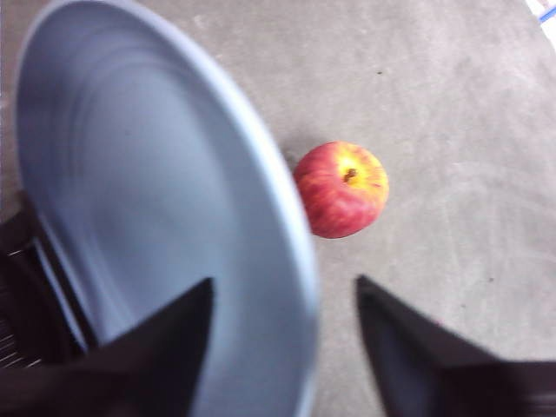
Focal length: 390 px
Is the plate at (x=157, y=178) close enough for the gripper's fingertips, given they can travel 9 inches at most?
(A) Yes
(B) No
A
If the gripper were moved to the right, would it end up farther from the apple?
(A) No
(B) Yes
A
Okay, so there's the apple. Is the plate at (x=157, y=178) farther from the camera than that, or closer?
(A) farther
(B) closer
B
